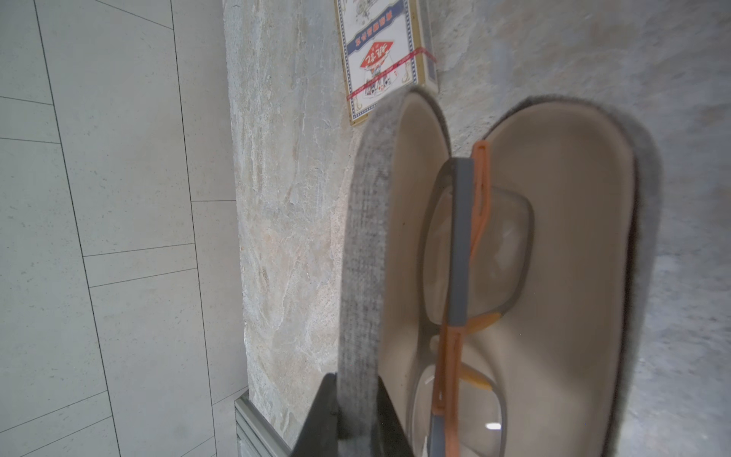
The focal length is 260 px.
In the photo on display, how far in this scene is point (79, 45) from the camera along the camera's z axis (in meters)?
0.277

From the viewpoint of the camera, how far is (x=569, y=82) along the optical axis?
0.114m

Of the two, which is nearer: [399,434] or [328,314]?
[399,434]

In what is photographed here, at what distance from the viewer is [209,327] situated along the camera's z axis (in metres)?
0.418

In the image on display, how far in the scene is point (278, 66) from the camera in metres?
0.257

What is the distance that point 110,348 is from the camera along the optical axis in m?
0.336

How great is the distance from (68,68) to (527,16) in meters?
0.425

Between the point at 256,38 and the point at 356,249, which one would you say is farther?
the point at 256,38

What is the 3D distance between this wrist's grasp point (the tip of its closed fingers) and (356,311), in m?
0.048

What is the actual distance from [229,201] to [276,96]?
20.3 cm

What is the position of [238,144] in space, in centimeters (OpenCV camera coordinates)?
(-15.7, -12.0, 34.2)

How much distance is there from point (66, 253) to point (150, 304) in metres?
0.107

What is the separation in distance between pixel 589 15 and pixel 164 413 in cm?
59.6

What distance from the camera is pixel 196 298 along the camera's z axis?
39.8cm

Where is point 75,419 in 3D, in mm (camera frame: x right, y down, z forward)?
(-357, 214, 322)

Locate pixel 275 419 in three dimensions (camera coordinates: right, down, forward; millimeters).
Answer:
(-119, 253, 385)

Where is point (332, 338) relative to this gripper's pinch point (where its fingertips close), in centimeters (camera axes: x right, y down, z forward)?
(-2.4, 4.5, 16.8)

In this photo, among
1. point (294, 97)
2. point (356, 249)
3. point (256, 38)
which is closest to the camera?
point (356, 249)

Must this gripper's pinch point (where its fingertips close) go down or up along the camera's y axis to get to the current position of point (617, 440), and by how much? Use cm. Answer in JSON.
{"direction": "down", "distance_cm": 3.9}

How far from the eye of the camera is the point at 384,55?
6.06 inches

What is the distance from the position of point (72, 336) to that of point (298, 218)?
31.6cm

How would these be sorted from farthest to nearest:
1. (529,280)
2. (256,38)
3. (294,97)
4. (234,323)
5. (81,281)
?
(234,323) > (81,281) > (256,38) > (294,97) > (529,280)

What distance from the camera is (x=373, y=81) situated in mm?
163

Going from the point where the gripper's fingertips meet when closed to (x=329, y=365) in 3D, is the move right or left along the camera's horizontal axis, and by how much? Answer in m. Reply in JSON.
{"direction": "left", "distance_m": 0.028}

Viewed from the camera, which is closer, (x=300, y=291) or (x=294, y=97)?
(x=294, y=97)

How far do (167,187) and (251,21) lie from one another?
0.739 feet

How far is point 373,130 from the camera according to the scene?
0.062 m
